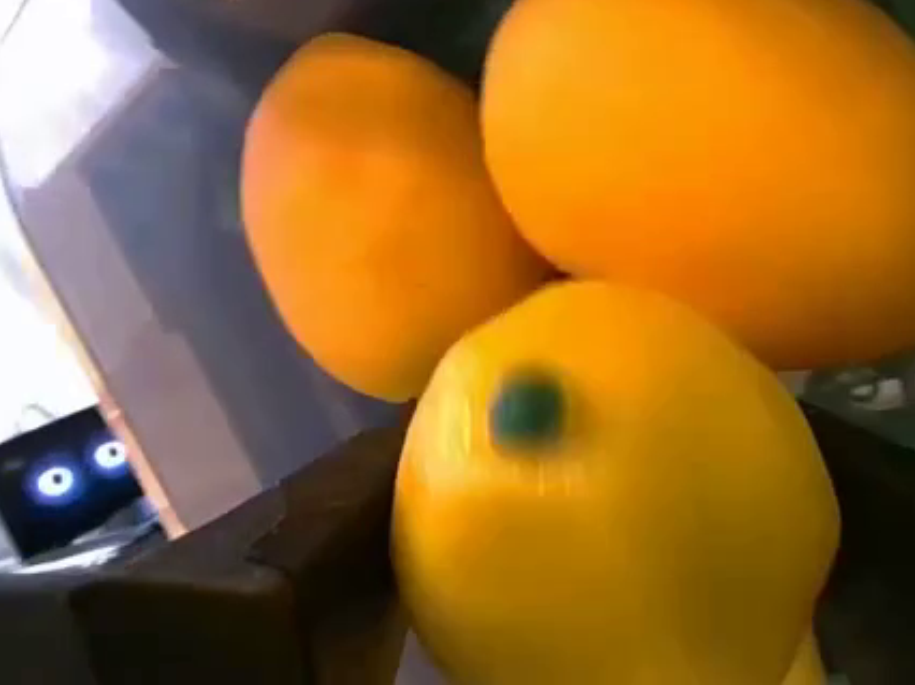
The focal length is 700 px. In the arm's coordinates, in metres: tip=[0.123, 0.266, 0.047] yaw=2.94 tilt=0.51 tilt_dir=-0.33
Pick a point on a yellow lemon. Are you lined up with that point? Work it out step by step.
Yellow lemon: at (613, 484)
Spot straight below the gripper: (607, 425)
Offset right in the image ≈ 0.017 m
Offset up in the image ≈ 0.015 m, after correcting for the viewing angle (in raw pixels, the point is below the landing spot)
Image right, in the arm's axes = (cos(yaw), sin(yaw)) = (cos(2.94), sin(2.94)) = (-0.980, 0.200)
Image up, in the arm's axes = (-sin(yaw), cos(yaw)) = (-0.200, -0.980)
Move = offset right * image right + offset up * image up = 0.017 * (-0.980, 0.200) + 0.015 * (-0.200, -0.980) = (-0.020, -0.011) m
New position = tip + move = (0.123, 0.266) + (-0.020, -0.011) = (0.103, 0.255) m
Distance to move = sqrt((-0.020)^2 + (-0.011)^2) = 0.023 m
Lined up (within 0.02 m)? 0.023 >= 0.02, so no
